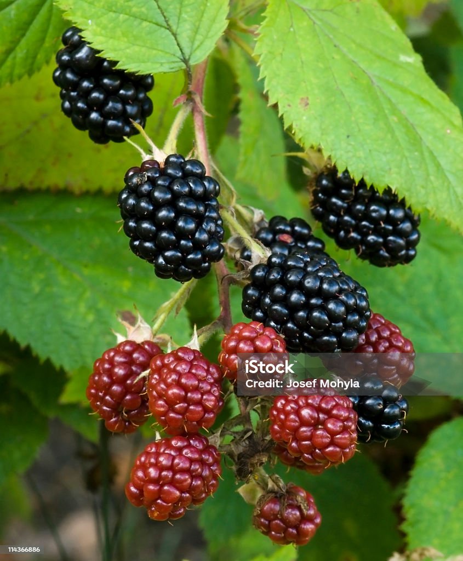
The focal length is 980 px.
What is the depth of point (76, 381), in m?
0.27
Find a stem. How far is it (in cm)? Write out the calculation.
Location: (200, 114)
Opposite edges: (198, 65), (207, 173)
Span in pixels = √((207 − 198)² + (173 − 65)²) = 108 px
Actual span ≈ 2.1 cm
Depth = focal length × actual span / span in pixels = 980 × 2.1 / 108 = 19.1 cm
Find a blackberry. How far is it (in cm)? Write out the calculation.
Location: (307, 302)
Opposite edges: (251, 278), (365, 327)
Span in pixels = √((365 − 251)² + (327 − 278)²) = 124 px
Actual span ≈ 2.2 cm
Depth = focal length × actual span / span in pixels = 980 × 2.2 / 124 = 17.4 cm
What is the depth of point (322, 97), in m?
0.20
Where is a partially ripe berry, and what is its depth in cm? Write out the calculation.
Location: (122, 384)
Opposite edges: (112, 430), (130, 340)
Span in pixels = √((130 − 112)² + (430 − 340)²) = 92 px
Actual span ≈ 1.7 cm
Depth = focal length × actual span / span in pixels = 980 × 1.7 / 92 = 18.1 cm
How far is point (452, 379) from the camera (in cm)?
28.5
